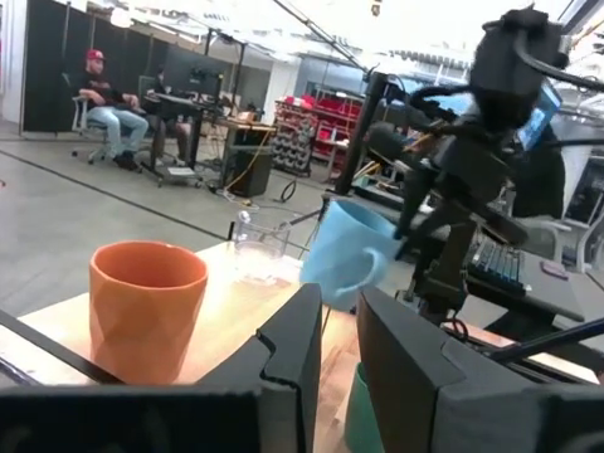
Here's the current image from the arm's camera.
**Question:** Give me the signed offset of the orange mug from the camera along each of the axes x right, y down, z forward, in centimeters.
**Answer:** (-13.0, 3.7, 33.9)

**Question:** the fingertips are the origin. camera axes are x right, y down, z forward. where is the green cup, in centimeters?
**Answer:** (6.2, 22.6, 37.5)

